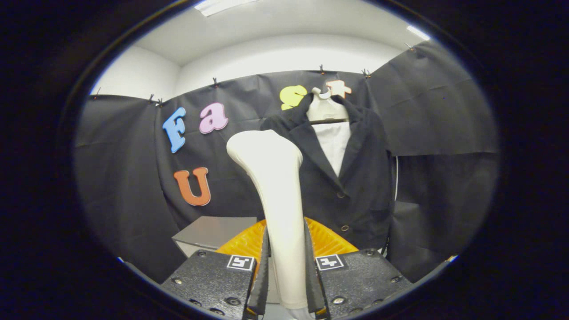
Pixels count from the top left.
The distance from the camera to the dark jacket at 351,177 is 14.4 inches.
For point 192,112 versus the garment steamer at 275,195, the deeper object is point 192,112.
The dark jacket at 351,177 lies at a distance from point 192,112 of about 38.5 inches.
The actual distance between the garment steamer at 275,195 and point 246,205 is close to 30.3 inches.
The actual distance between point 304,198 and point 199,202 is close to 29.8 inches.
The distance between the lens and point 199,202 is 30.0 inches.
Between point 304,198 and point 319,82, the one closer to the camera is point 304,198.
